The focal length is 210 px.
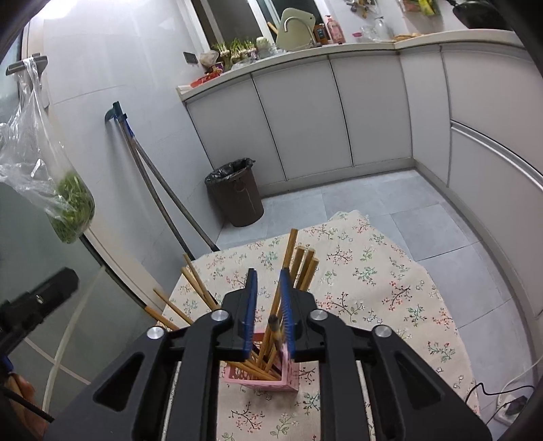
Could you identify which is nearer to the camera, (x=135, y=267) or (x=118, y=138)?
(x=135, y=267)

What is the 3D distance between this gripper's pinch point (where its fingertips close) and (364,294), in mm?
271

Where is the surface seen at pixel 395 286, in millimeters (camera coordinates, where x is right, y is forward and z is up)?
(226, 310, -110)

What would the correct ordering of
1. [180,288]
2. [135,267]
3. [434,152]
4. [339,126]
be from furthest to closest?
[339,126] > [434,152] > [180,288] > [135,267]

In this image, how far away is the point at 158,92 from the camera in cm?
74.6

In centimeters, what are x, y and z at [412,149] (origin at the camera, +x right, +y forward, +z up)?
(86.3, 97.6, 44.6)

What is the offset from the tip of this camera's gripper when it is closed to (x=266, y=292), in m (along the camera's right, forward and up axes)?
(-0.003, 0.276, -0.101)

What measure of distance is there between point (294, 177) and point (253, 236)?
43.1 centimetres

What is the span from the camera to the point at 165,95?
2.630 feet

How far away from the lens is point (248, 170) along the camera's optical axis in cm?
101.2

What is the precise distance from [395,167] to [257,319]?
1.187m

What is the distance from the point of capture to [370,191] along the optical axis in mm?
1025

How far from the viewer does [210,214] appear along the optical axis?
1.098 metres

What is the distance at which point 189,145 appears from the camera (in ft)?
3.237

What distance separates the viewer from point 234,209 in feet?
3.536

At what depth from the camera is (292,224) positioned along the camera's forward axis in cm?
102.7

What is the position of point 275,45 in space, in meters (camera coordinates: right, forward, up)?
(0.053, 1.150, 1.347)

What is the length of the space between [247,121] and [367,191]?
748 millimetres

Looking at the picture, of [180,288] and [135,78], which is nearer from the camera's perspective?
[180,288]

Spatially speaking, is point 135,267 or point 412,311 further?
point 135,267

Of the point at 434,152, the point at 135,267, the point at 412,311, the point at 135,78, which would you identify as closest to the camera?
the point at 412,311

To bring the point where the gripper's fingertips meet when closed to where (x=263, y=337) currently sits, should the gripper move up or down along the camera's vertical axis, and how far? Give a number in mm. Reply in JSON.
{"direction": "down", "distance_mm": 107}

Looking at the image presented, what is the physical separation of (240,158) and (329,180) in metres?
0.537

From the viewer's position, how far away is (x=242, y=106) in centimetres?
96.7

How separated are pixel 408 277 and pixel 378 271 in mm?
63

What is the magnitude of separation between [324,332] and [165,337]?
0.194 feet

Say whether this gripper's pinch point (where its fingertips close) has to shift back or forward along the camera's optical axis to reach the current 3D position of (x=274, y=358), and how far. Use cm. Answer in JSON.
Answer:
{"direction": "forward", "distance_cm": 10.3}
